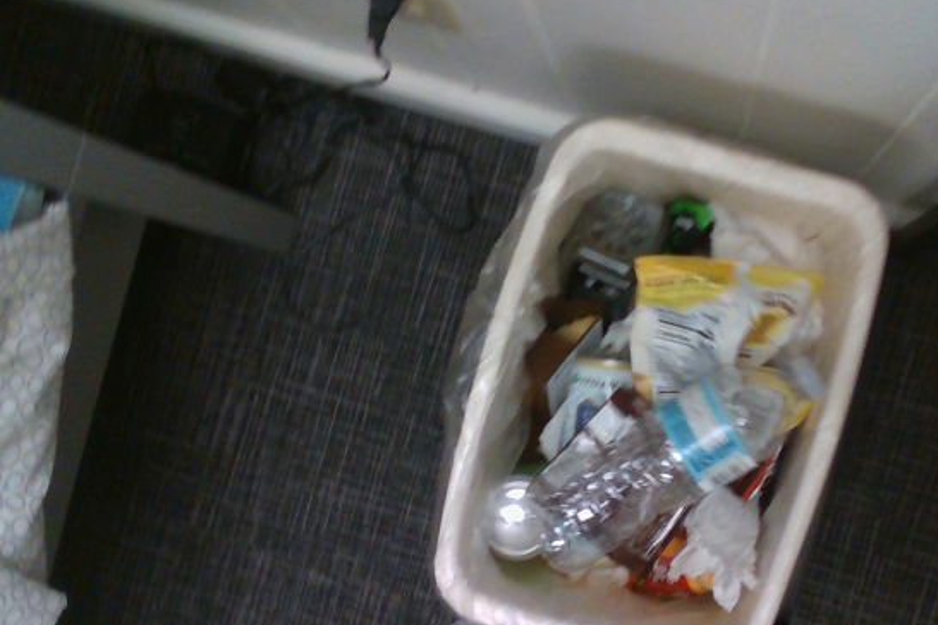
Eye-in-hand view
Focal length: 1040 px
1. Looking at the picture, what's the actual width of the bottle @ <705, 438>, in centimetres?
6 centimetres, roughly.
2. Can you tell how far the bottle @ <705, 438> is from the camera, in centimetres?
Close to 69 centimetres.
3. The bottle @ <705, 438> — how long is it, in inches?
Roughly 7 inches.
